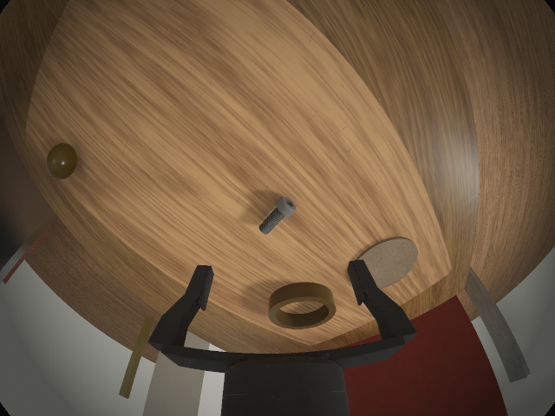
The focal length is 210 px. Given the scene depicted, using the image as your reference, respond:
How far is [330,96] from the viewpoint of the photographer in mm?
150

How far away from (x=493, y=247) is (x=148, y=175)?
2.602m

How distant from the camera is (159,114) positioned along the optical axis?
15.4 cm

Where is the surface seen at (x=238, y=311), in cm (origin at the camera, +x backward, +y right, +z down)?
(-30.8, -6.4, 16.7)

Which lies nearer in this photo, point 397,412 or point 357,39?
point 357,39

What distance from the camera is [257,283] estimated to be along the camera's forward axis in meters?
0.267

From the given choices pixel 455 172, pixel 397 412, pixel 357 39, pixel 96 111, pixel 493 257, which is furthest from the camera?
pixel 493 257

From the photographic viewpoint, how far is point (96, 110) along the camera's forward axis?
144 millimetres

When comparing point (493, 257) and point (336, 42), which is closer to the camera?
point (336, 42)

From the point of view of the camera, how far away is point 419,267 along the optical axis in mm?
260

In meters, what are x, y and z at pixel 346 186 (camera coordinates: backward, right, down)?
(-0.192, 0.065, -0.020)

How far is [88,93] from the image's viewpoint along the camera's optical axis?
132 mm

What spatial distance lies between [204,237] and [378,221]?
0.639 ft

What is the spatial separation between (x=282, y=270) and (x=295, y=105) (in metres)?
0.188

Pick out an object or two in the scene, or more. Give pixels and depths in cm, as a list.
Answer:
- coaster [389,260]: 24.2 cm
- ball [62,160]: 13.6 cm
- bolt [277,214]: 19.2 cm

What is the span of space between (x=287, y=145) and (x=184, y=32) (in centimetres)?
13.5

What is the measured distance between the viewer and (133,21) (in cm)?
10.2

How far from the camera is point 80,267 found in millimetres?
1434
